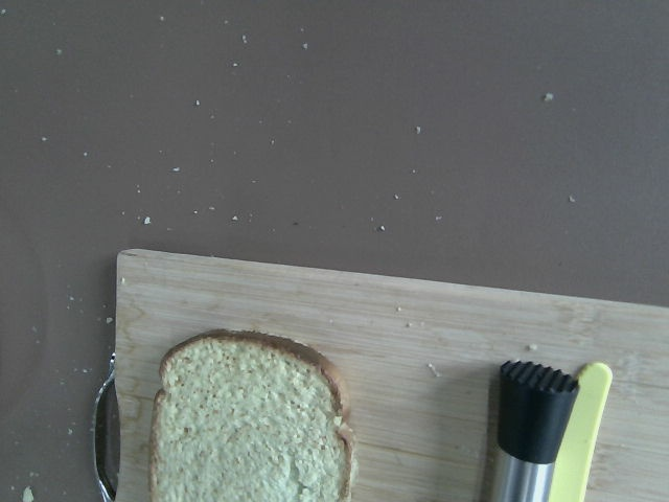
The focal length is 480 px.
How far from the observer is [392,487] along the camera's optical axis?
24.8 centimetres

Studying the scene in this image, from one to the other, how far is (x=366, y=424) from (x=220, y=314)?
3.86 inches

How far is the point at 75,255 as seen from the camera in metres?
0.308

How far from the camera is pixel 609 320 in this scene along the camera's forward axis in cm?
21.9

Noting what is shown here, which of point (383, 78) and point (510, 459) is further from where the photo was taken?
point (383, 78)

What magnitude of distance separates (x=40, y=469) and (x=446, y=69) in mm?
364

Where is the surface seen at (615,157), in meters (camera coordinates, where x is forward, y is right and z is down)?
(0.228, 0.132, -0.044)

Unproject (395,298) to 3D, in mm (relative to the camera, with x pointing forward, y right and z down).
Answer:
(242, 30, 25)

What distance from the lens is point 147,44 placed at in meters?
0.285

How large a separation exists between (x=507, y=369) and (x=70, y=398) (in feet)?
0.904

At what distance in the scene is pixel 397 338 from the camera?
243mm

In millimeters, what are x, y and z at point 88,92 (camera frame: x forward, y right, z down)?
(297, -152, -97)

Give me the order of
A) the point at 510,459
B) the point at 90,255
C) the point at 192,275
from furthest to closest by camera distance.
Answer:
the point at 90,255 > the point at 192,275 > the point at 510,459

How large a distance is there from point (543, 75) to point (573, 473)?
0.615 feet

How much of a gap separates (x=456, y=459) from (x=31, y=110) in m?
0.327

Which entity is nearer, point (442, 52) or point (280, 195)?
point (442, 52)

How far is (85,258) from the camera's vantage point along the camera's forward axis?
0.307 m

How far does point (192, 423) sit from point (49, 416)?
5.41 inches

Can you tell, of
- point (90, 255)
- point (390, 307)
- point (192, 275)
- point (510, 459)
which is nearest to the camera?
point (510, 459)

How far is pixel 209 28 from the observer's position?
0.901 ft

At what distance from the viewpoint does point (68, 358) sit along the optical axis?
1.036 ft

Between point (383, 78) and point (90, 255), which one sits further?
point (90, 255)

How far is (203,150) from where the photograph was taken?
0.922ft
